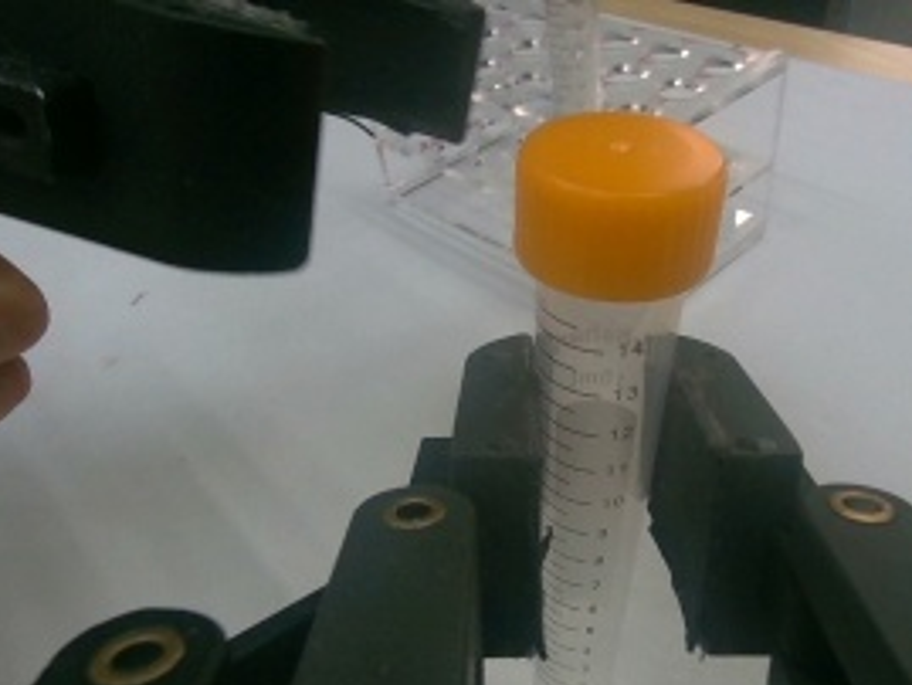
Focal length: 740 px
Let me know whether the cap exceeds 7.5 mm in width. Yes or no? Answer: Yes
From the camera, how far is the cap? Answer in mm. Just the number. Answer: 61
